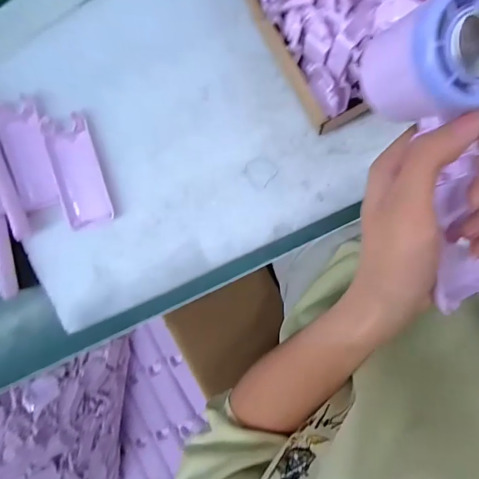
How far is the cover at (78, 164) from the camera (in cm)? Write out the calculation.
Endpoints: (52, 119), (83, 227)
Real span ≈ 10.5 cm
Span in the image = √((83 - 52)² + (227 - 119)²) = 112 px
Focal length ≈ 360 px
Depth = focal length · real span / span in the image = 360 · 10.5 / 112 = 33.8 cm
